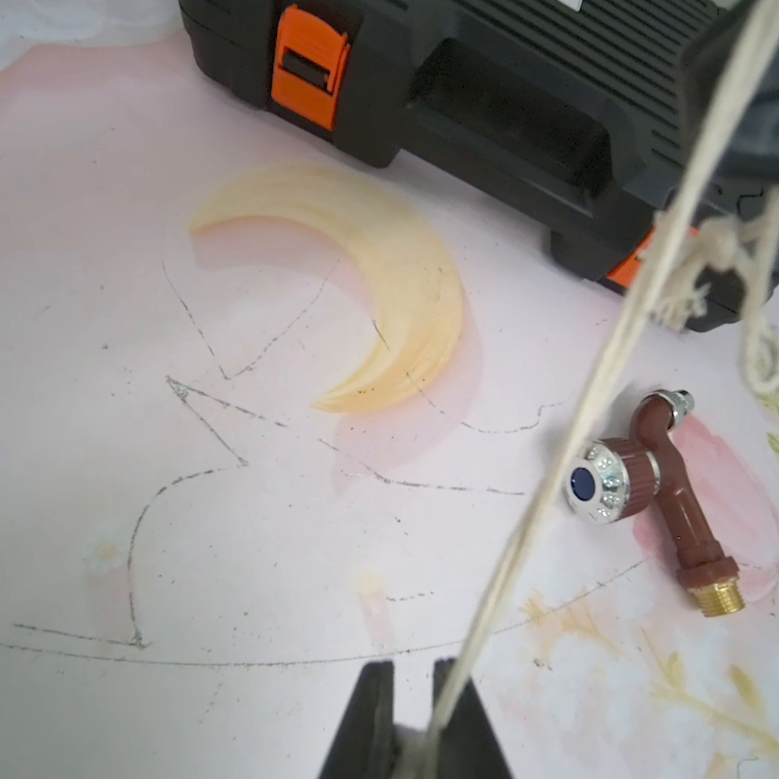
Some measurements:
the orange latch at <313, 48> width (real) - 3.6 cm
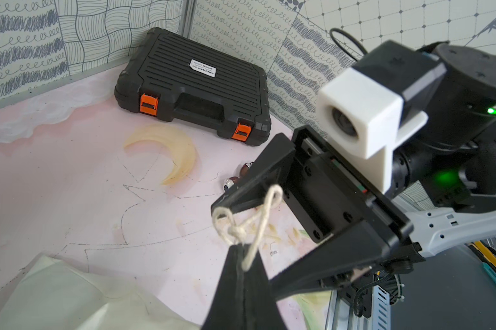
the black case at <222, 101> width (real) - 35.5 cm
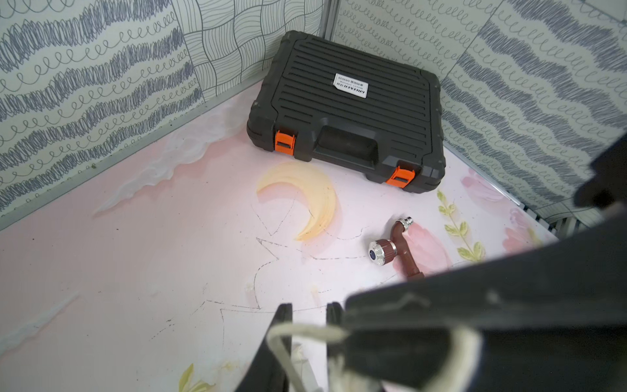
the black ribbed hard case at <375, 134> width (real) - 35.9 cm
